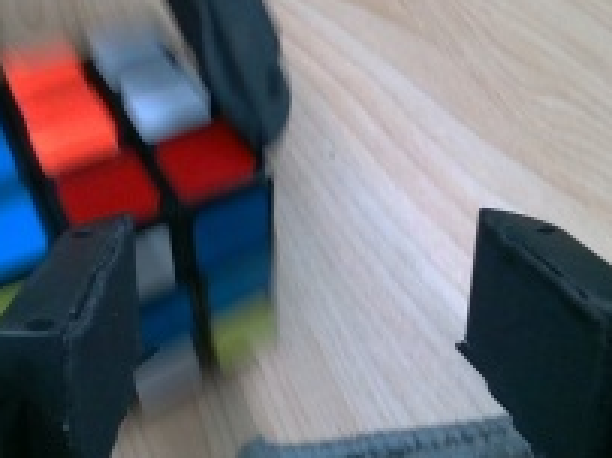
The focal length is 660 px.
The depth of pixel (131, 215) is 10.0 centimetres.
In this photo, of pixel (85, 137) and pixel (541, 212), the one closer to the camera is pixel (85, 137).
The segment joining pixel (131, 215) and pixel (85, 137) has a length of 2.2 centimetres.
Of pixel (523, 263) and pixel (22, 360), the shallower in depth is pixel (22, 360).
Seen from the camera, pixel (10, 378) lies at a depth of 6.3 centimetres.
